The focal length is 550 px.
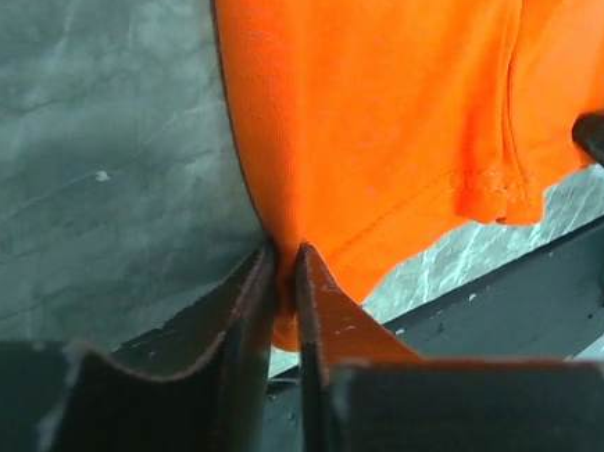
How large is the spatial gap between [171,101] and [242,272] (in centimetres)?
4.0

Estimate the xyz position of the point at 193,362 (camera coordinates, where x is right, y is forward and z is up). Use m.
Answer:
(-0.014, 0.073, -0.018)

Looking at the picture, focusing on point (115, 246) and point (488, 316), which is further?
point (488, 316)

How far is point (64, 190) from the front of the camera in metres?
0.107

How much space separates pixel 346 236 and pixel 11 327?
9.4 centimetres

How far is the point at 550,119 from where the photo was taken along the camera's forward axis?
0.224 metres

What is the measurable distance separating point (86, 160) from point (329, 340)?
0.200ft

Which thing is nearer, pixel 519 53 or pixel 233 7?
pixel 233 7

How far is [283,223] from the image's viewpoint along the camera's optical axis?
0.473 ft

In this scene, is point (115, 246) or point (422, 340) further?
point (422, 340)

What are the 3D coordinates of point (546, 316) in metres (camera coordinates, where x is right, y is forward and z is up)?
(0.152, 0.339, -0.056)

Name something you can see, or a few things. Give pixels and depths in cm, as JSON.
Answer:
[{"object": "orange t-shirt", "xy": [390, 33], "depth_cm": 14.6}]

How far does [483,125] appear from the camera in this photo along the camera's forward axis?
0.188m

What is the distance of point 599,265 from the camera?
0.374 metres

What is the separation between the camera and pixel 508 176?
199 millimetres

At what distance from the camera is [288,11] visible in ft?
0.384

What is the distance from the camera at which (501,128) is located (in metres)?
0.191

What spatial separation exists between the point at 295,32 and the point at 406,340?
0.485ft
